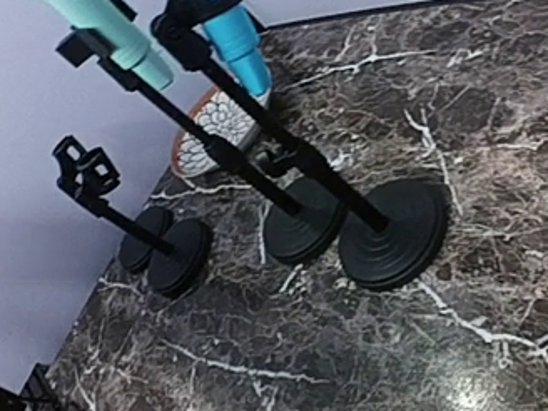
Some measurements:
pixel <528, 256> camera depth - 41.3 cm
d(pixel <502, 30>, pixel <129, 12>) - 39.1 cm
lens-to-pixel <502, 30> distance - 56.7 cm
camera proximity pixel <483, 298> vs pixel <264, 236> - pixel <483, 298>
